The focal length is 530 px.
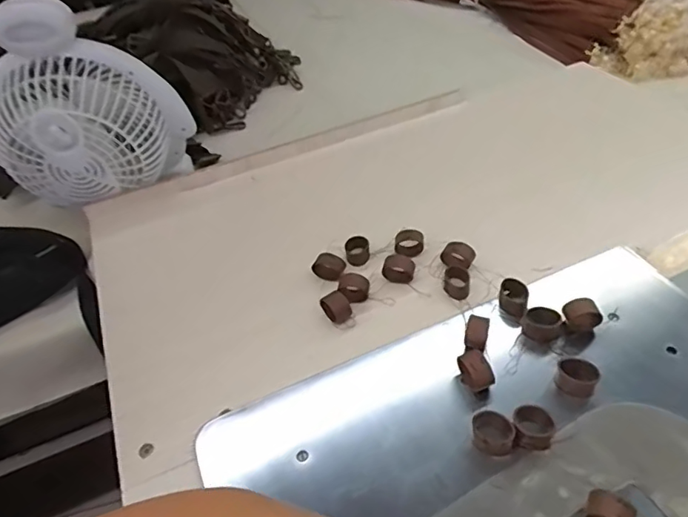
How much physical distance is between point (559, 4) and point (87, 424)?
1173 mm

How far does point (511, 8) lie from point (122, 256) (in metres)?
0.982

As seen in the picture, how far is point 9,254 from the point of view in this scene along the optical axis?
2.054 ft

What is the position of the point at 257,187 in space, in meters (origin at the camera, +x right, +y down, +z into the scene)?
(-0.115, -0.095, 0.708)

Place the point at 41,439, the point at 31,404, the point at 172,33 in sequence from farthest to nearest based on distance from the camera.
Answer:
1. the point at 172,33
2. the point at 41,439
3. the point at 31,404

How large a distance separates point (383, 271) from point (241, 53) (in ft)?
2.041

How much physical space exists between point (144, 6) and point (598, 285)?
2.888ft

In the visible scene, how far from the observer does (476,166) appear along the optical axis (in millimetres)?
673

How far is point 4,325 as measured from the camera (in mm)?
620

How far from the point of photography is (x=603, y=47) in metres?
0.984

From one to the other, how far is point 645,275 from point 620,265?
0.023 metres

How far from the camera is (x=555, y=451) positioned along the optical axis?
0.389 meters

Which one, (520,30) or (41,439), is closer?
(41,439)

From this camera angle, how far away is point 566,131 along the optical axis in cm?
73.7

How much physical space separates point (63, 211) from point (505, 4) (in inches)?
38.61

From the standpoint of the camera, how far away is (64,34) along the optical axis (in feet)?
2.061

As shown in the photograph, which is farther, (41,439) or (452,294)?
(41,439)

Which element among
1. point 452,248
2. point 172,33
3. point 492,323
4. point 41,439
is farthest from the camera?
point 172,33

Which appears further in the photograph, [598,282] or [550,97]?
[550,97]

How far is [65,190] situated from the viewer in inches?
26.51

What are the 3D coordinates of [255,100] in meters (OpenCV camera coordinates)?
(-0.163, -0.293, 0.985)

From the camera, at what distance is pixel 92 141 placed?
62.4cm

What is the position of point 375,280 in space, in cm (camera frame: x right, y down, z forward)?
(3.3, 2.3, 53.9)
